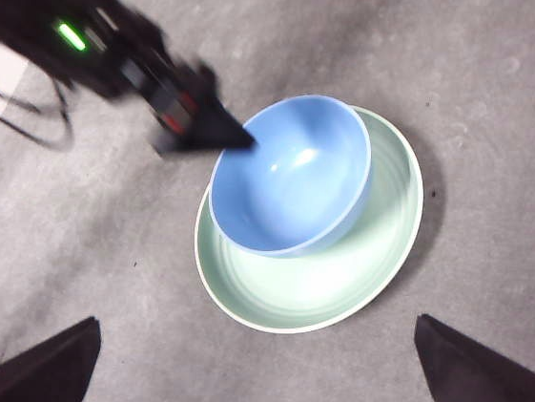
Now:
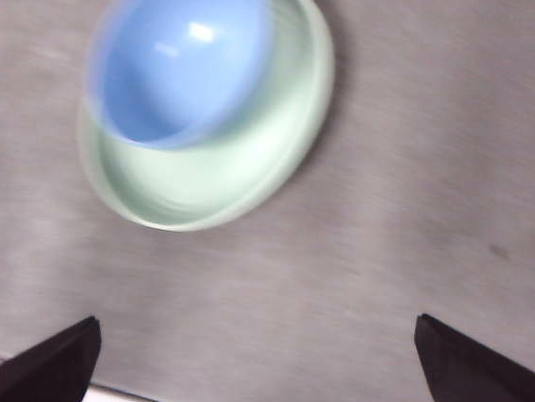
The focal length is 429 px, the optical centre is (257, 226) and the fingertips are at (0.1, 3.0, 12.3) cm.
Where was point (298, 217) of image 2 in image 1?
[382, 339]
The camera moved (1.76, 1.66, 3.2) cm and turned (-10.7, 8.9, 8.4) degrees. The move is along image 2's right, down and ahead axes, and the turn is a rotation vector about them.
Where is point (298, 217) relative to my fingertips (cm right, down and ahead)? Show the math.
Match in image 1: (382, 339)
Lens distortion: small
Without the rotation = (382, 339) rotated by (10.7, -8.9, -8.4) degrees = (318, 241)
Shift in y = 241 - 217 = 24 px
Pixels from centre = 241 - 226 = 15 px
Depth = (focal length * move down - pixels from centre * move ahead) / shift = (429 * 1.66 - 15 * 3.2) / 24 = (712.14 - 48) / 24 = 664.14 / 24 = 27.7 cm
Right of the camera = (x - centre x) * depth / focal length = (298 - 257) * 27.7 / 429 = 2.6 cm
Down from the camera = (y - centre y) * depth / focal length = (217 - 226) * 27.7 / 429 = -0.6 cm
From the fingertips = (right, down, depth) - fingertips = (2.6, -0.6, 27.7) - (0.1, 3.0, 12.3) = (2.5, -3.6, 15.4) cm
If I closed now, would that point be between the fingertips? no
